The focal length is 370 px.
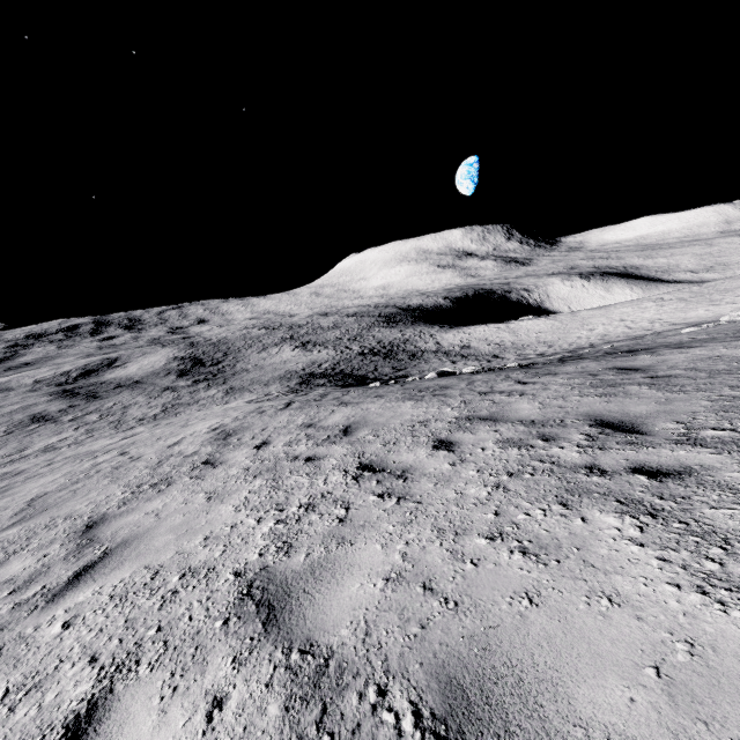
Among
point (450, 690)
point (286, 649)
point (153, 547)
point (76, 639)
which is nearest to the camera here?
point (450, 690)

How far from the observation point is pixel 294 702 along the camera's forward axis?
1725 millimetres

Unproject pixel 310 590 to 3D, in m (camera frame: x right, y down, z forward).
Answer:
(-0.40, 1.49, 2.51)

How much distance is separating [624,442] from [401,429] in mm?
3172

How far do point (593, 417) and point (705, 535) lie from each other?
8.89 ft

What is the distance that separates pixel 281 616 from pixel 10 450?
109 ft

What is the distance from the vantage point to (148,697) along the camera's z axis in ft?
6.49

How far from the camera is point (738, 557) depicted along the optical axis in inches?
75.7

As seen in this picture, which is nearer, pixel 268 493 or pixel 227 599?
pixel 227 599

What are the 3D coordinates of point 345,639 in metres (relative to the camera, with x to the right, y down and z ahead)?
(-0.13, 1.47, 2.01)

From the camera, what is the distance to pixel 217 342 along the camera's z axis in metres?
79.4

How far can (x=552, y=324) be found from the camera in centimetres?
4841

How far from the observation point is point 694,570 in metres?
1.91

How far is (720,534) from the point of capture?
212 cm

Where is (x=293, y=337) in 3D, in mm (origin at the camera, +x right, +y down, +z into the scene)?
(-15950, -6836, 76750)

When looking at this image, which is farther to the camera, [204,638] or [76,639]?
[76,639]

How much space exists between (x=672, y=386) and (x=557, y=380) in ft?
7.83

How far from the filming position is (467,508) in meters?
3.12

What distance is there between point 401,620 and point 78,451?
21669 mm

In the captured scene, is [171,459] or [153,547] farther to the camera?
[171,459]

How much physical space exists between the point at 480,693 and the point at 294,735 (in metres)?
0.81

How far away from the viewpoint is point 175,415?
26953 mm

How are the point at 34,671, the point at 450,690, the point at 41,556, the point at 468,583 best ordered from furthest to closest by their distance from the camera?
the point at 41,556, the point at 34,671, the point at 468,583, the point at 450,690
